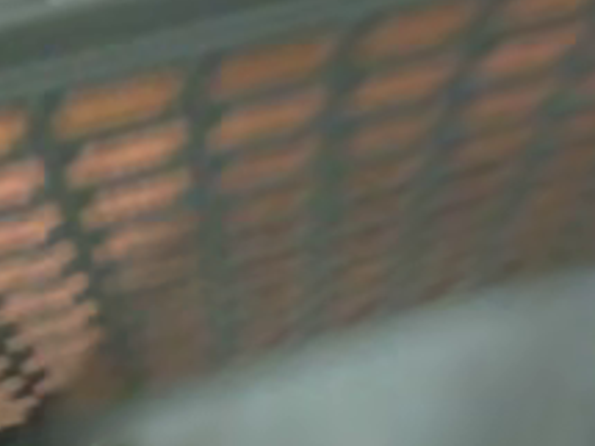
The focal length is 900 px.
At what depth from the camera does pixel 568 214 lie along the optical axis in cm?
34.1

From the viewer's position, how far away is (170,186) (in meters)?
0.23

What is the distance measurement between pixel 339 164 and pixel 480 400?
0.19 meters

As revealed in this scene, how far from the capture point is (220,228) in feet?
0.85

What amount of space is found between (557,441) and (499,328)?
0.05 metres

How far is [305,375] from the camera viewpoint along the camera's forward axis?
0.40 meters

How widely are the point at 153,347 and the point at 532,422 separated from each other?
0.565 ft

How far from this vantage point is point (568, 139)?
11.09 inches

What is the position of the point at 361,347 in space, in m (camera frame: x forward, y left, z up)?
(0.402, -0.027, -0.054)

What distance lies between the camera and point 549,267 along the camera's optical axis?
39.8cm

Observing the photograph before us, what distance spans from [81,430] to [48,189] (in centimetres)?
18.5

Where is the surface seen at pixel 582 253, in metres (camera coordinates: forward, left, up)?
(0.391, -0.120, -0.013)

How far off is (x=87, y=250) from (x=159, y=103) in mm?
65

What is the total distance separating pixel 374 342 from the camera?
0.40m

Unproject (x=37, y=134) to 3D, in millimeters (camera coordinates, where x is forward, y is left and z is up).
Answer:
(190, 56, 19)

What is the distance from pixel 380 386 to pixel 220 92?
0.755 feet

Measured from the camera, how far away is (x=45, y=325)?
0.922 ft

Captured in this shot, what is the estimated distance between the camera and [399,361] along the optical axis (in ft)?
1.32
